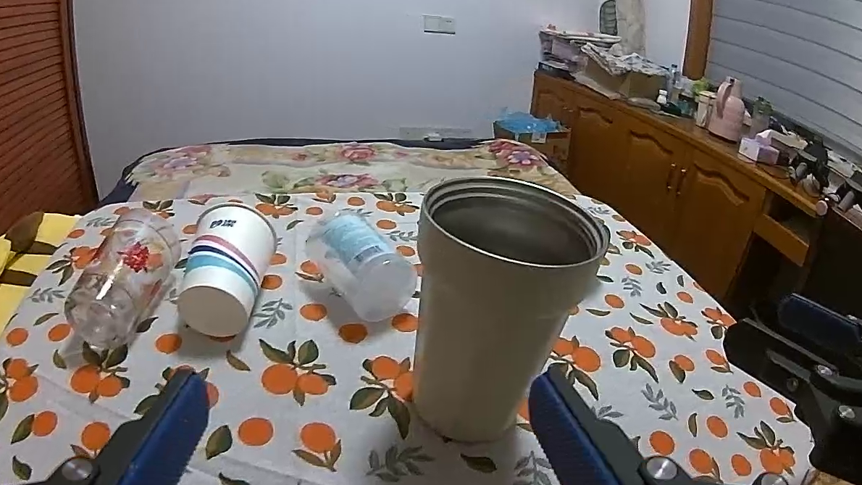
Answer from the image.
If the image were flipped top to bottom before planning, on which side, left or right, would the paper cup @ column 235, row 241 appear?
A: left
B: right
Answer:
A
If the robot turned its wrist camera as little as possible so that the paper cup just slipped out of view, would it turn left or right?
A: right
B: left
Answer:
A
